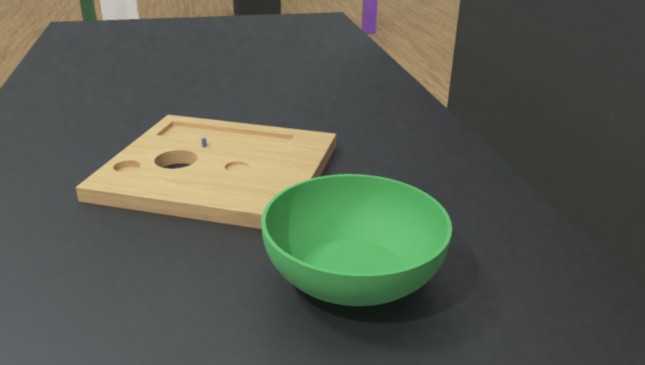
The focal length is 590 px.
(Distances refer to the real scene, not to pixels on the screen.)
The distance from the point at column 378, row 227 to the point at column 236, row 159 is 160 mm.
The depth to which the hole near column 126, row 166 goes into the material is 6 mm.
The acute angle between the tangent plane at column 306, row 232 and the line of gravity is 47 deg.
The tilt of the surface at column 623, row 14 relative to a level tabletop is 90 deg.
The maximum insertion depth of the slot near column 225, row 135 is 5 mm.
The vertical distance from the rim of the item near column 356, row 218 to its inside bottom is 41 mm.
